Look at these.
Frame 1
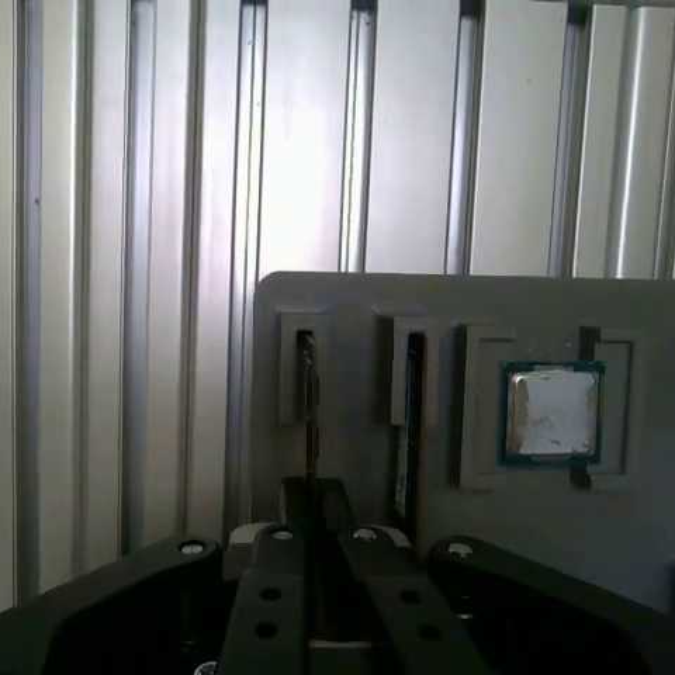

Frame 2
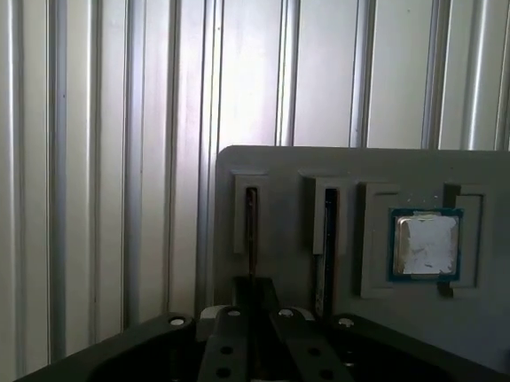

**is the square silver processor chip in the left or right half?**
right

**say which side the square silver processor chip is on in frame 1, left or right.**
right

